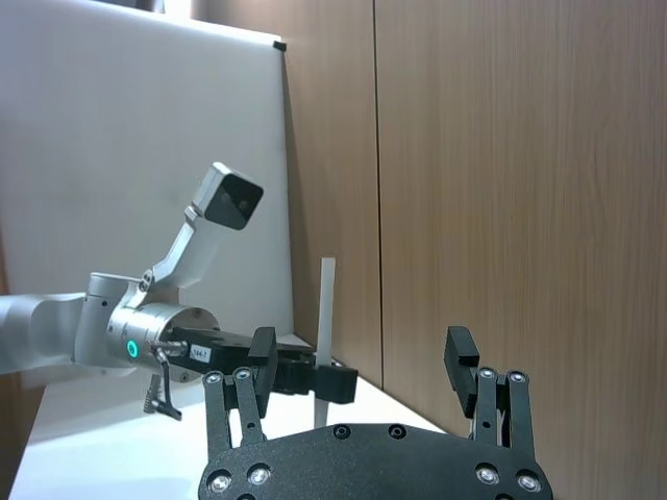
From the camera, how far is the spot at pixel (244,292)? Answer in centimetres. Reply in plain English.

Seen from the camera, the spot at pixel (244,292) lies at a depth of 91.4 cm.

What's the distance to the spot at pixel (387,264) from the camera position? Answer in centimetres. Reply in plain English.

The distance between the lens and the spot at pixel (387,264) is 64.2 cm.

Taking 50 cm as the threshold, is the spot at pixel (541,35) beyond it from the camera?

No

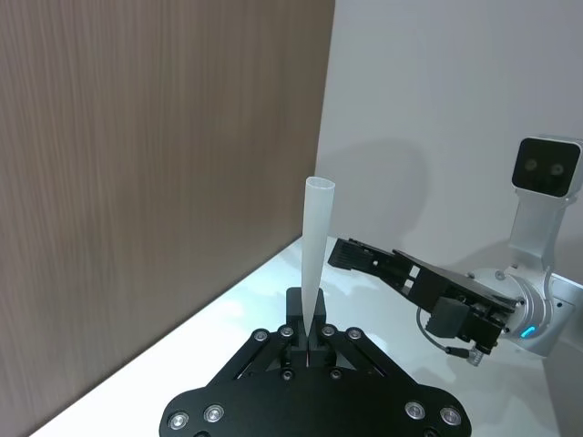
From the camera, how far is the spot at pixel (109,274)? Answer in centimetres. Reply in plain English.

Seen from the camera, the spot at pixel (109,274) lies at a depth of 40.0 cm.

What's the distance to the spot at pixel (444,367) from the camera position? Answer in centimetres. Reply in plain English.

The distance between the lens and the spot at pixel (444,367) is 51.1 cm.

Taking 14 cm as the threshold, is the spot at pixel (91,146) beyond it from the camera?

Yes

